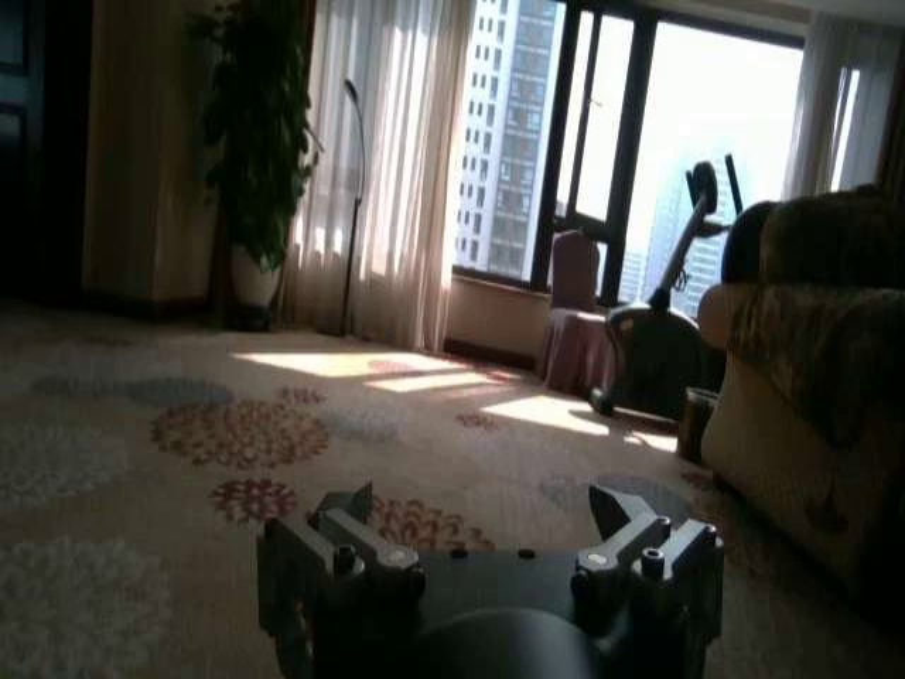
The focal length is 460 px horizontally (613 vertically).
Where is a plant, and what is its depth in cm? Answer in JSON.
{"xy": [256, 112], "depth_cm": 281.5}
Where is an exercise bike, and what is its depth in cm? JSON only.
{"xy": [661, 347], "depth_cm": 288.2}
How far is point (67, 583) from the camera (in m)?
0.830
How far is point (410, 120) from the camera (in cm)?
355.6
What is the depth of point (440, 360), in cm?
333.3
